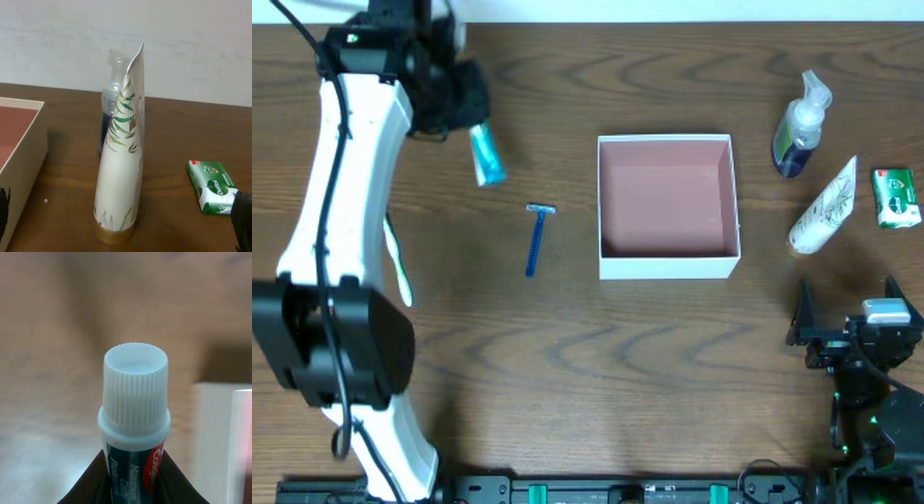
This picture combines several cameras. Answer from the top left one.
I need to move sideways to line up with the container at [31, 161], and the move is 4.5 inches to the left.
Counting only the direction the gripper points, the container at [31, 161] is ahead of the jaw tips by 6.8 inches.
